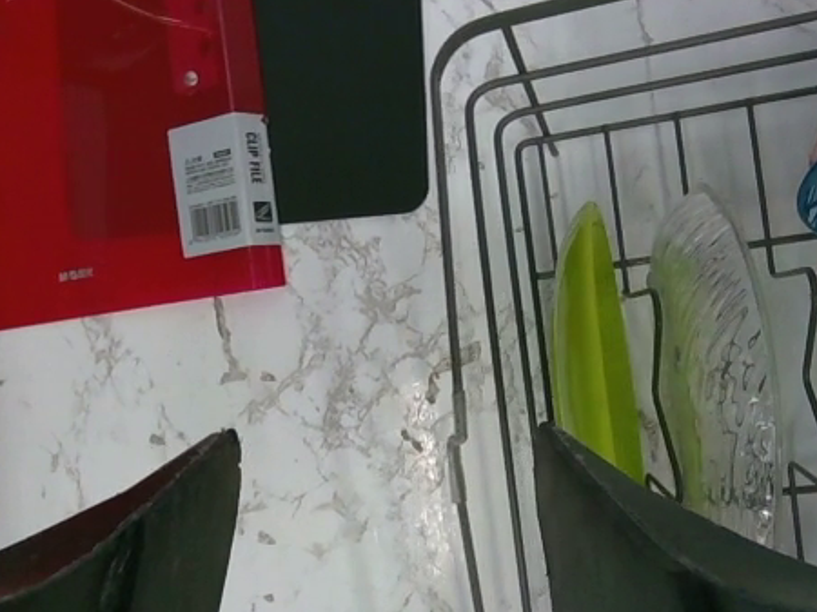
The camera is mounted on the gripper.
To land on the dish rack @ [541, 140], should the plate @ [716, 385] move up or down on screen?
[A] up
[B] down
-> A
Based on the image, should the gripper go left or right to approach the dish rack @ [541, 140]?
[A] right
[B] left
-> A
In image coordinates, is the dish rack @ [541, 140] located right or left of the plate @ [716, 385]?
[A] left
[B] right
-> A
